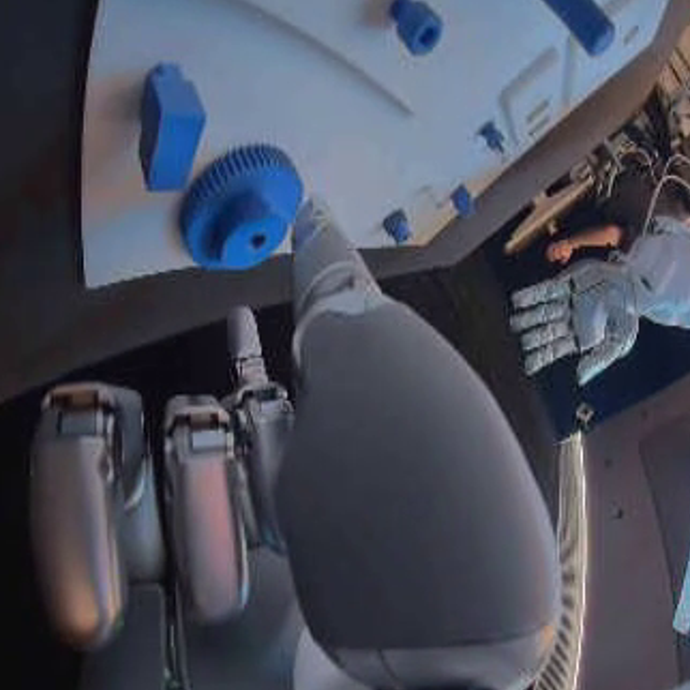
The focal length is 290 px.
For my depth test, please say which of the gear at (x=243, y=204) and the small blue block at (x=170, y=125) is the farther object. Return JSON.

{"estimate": "gear"}

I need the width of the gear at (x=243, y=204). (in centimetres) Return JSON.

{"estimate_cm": 5.7}

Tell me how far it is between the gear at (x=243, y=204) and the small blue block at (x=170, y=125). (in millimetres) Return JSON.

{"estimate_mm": 59}

